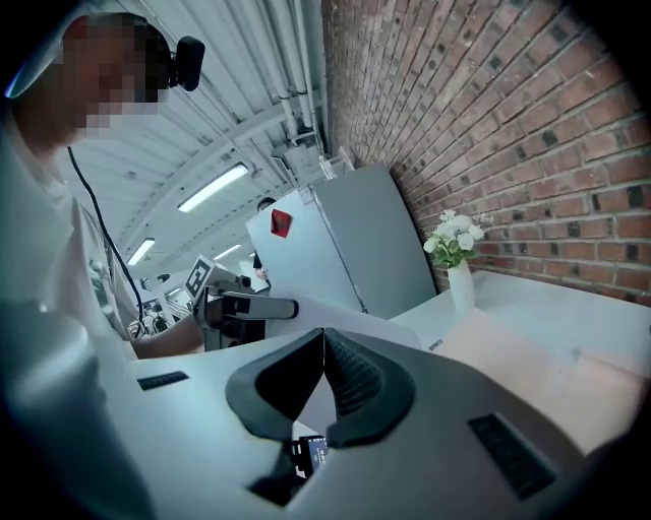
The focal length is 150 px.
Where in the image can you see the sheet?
(346, 311)

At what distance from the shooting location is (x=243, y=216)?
3.534 meters

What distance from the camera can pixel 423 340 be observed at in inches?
15.71

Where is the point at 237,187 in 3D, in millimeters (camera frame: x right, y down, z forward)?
(-1820, -1424, 2802)

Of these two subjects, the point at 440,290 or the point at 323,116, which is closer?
the point at 440,290

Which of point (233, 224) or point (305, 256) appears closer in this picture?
point (305, 256)

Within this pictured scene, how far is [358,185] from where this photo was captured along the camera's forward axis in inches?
35.22

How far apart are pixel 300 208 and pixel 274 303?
0.890 metres

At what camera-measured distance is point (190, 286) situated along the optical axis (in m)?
0.190

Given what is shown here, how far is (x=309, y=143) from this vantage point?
2015 mm

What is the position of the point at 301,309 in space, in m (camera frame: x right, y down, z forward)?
(-0.028, 0.066, 0.180)

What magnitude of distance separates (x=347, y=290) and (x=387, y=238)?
416 millimetres

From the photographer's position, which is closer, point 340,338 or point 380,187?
point 340,338

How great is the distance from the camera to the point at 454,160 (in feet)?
1.506

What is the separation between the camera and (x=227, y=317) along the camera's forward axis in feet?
0.625

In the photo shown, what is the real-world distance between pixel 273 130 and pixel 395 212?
7.178 feet

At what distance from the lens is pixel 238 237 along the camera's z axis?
11.702ft

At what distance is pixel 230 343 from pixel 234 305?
6.5 centimetres
